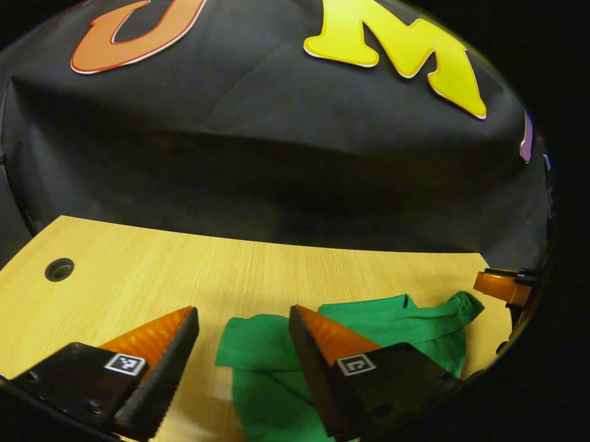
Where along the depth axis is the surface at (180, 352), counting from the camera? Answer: around 7.1 centimetres
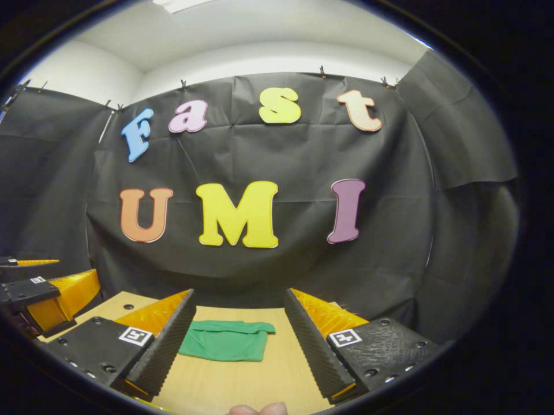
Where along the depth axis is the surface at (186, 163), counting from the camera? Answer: around 79.5 centimetres
